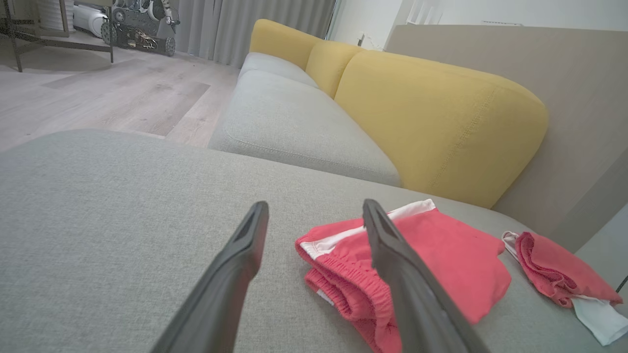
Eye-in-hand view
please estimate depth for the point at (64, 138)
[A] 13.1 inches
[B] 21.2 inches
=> [A]
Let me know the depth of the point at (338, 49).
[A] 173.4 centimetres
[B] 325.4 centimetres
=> [A]
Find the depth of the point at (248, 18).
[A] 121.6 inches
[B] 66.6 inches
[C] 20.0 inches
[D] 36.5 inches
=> [A]
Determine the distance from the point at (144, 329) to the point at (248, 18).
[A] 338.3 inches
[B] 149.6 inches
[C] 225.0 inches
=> [B]
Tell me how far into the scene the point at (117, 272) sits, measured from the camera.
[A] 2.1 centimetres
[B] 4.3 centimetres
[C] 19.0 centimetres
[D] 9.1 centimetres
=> [C]
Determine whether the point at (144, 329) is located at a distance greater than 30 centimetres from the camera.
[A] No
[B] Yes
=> [A]
